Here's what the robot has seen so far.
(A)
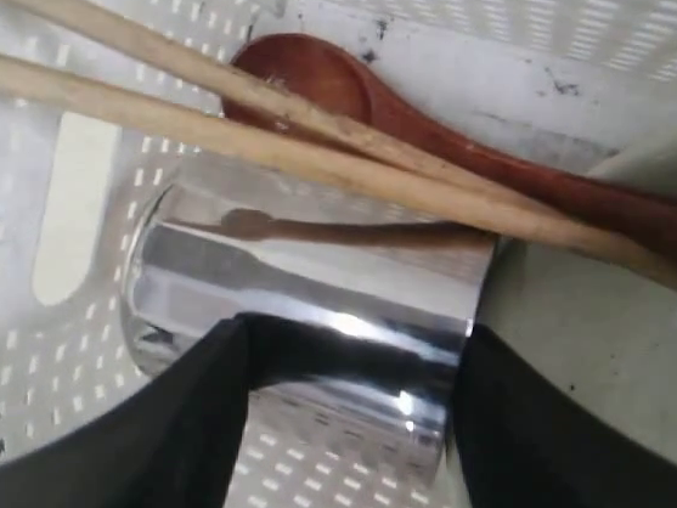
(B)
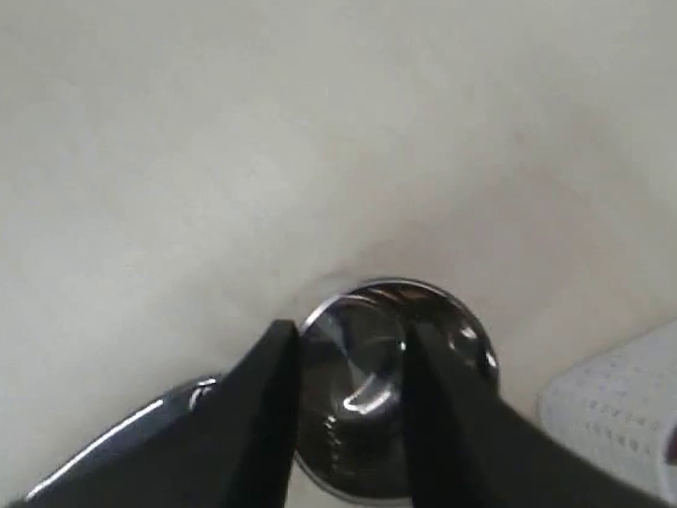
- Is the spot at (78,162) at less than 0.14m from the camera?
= no
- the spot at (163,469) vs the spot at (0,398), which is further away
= spot at (0,398)
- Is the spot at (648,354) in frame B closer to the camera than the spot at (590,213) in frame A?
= no
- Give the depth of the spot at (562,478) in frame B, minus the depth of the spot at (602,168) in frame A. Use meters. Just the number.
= -0.072
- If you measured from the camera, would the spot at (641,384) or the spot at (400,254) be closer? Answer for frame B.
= spot at (641,384)
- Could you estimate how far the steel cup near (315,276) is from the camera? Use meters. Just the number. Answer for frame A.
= 0.121
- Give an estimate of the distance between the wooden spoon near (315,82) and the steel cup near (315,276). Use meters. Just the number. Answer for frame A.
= 0.077
